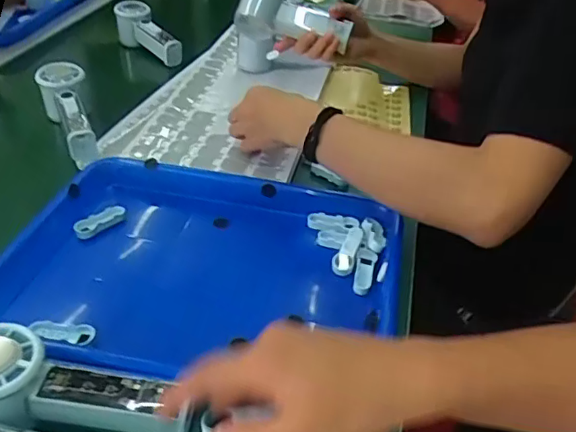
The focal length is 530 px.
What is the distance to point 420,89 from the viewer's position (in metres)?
0.775

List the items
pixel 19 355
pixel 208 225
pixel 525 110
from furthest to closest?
pixel 525 110 → pixel 208 225 → pixel 19 355

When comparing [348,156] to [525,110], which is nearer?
[348,156]

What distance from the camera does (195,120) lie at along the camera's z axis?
0.663 m

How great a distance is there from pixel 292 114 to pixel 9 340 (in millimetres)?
308

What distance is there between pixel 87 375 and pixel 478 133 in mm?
543

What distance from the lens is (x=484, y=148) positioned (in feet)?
1.402

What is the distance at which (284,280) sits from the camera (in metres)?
0.499

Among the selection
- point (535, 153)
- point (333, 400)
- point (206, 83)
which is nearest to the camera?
point (333, 400)

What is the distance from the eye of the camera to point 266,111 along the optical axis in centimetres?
53.2

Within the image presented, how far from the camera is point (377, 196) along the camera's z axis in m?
0.468

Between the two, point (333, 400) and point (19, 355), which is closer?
point (333, 400)

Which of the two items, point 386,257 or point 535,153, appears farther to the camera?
point 386,257

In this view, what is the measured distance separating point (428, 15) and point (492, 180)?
693 millimetres

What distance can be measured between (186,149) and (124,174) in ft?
0.309

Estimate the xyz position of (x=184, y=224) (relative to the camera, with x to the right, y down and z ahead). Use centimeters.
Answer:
(-10.2, 0.8, 52.2)

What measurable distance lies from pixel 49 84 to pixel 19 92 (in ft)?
1.014

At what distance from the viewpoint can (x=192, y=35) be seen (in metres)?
1.336

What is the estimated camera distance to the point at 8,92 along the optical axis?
0.853 metres

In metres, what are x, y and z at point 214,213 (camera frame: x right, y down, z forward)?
(-0.074, -0.002, 0.538)

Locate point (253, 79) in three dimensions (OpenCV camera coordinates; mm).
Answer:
(-50, -196, 769)

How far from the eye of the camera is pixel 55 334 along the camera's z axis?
0.410 metres

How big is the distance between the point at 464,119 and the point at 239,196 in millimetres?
330
